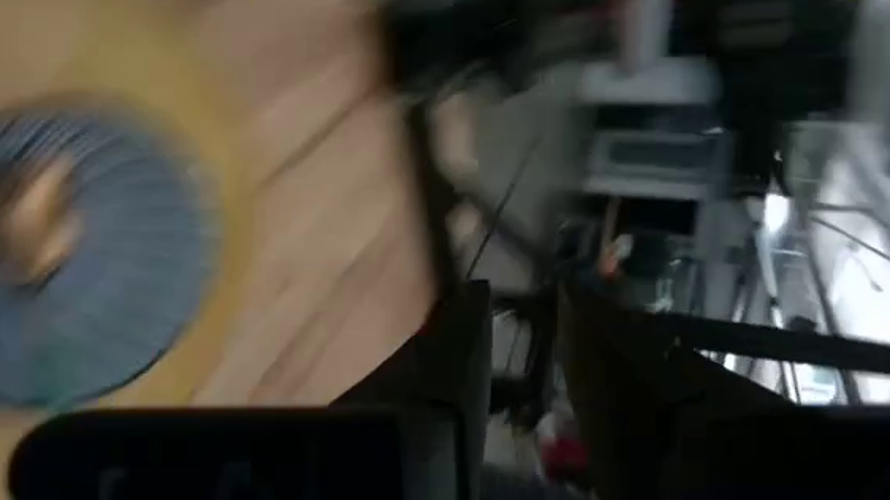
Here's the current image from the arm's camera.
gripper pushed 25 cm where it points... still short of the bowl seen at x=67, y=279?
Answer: no
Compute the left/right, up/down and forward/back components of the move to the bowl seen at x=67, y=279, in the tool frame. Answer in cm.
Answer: 19 to the left / 4 down / 10 forward
